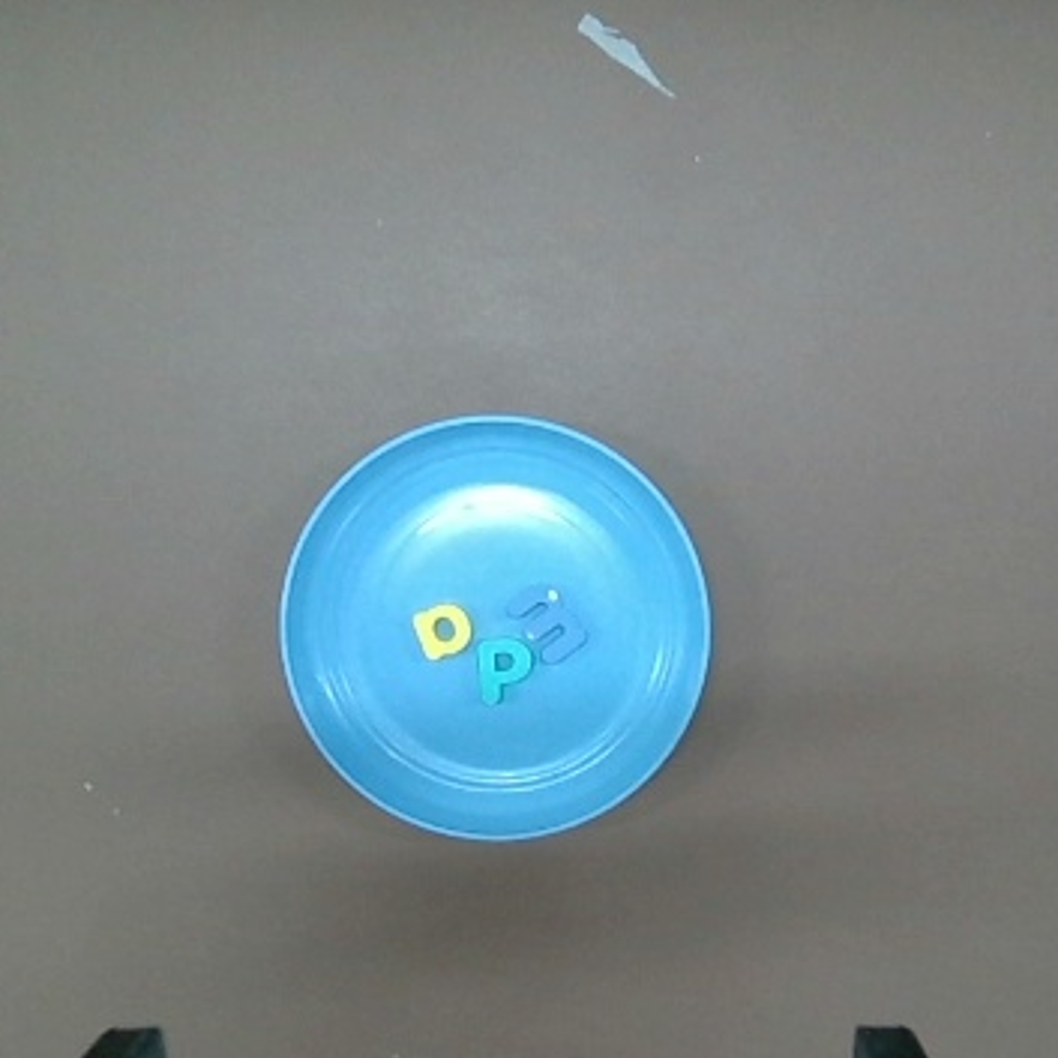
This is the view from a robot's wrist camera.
**how wide the blue plate at pixel <496, 615> is (cm)?**
Approx. 19.7 centimeters

**Tell me the distance from the viewpoint to the blue plate at pixel <496, 615>. Answer in cm.**
Approx. 55.4 centimeters

